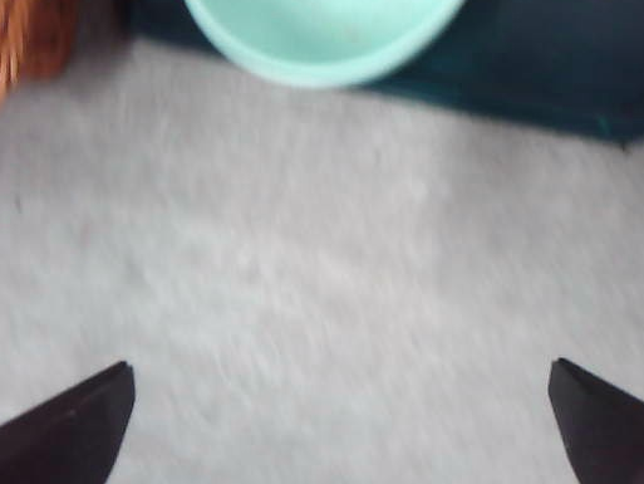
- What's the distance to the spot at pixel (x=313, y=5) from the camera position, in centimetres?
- 25.7 cm
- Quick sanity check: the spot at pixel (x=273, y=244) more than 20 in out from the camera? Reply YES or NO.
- NO
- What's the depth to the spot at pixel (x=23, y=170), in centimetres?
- 31.2 cm
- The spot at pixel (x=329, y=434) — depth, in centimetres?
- 26.9 cm
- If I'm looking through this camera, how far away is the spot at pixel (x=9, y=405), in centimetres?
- 32.0 cm
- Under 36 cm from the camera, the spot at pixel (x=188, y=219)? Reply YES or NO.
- YES
